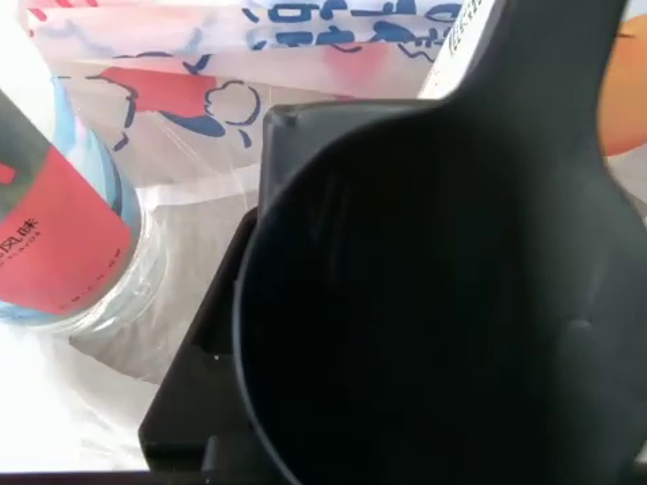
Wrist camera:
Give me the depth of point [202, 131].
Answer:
That's 0.166m.
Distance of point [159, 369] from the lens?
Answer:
Depth: 0.159m.
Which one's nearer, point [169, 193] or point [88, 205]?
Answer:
Pretty sure it's point [88, 205].
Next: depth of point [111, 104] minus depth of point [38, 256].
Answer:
Point [111, 104] is 0.075m farther back.
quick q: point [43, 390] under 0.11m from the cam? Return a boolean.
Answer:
false
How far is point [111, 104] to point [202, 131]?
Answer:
About 0.035m, straight-line.
